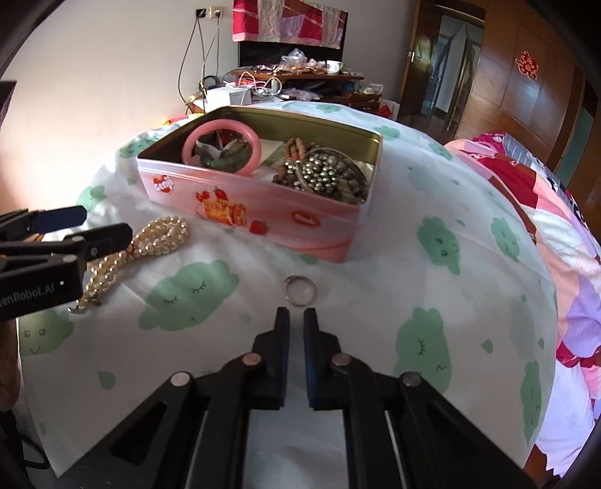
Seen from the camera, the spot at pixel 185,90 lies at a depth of one hundred centimetres.
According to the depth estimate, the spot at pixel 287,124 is twenty-three centimetres from the camera.
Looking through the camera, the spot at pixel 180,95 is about one hundred centimetres away.
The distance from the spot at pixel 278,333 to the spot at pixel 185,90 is one hundred fifty-one centimetres.
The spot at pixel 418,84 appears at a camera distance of two hundred twenty-one centimetres.
